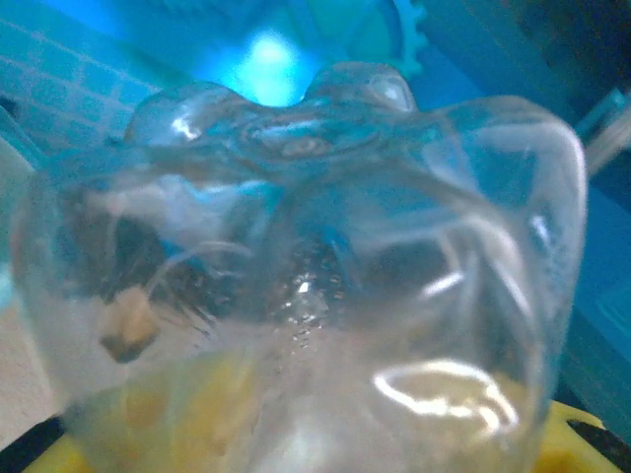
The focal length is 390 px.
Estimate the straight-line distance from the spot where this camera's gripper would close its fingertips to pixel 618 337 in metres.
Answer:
0.83

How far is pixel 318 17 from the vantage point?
1.456 feet

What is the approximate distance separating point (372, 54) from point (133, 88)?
0.29 metres

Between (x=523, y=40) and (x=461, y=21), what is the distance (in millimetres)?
121

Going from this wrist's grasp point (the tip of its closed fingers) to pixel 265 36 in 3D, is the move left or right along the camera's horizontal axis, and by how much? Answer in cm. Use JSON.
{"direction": "left", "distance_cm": 5.8}

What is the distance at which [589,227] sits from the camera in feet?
2.49

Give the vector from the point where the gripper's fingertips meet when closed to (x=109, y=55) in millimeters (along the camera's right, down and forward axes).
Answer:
(-216, -223, 304)

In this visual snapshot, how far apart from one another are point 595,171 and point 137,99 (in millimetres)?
839

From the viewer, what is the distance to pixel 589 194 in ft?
2.53

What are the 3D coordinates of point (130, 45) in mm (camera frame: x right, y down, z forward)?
(-194, -199, 398)

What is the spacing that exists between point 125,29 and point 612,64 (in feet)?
2.47

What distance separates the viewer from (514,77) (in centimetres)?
59.9

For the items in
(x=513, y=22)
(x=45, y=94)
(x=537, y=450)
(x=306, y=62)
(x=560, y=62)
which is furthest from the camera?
(x=560, y=62)

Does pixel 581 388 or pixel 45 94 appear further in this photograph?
pixel 581 388

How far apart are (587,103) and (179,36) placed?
2.315ft

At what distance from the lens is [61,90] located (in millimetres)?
403

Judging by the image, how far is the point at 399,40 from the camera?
0.50 meters

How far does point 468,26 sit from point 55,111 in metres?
0.52

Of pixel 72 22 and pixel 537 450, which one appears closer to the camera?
pixel 537 450

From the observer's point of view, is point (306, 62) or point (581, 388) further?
point (581, 388)

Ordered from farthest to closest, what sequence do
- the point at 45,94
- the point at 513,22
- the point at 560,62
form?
1. the point at 560,62
2. the point at 513,22
3. the point at 45,94

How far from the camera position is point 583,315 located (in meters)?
0.74

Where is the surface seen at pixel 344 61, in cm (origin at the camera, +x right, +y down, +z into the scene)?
(3.7, -22.4, 49.1)

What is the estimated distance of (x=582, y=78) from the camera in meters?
0.65

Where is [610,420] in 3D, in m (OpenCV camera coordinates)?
(0.523, 0.327, 0.673)

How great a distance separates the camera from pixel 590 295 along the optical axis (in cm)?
73.6

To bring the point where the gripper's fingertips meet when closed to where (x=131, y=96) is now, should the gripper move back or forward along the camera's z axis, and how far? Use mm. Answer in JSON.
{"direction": "forward", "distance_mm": 339}
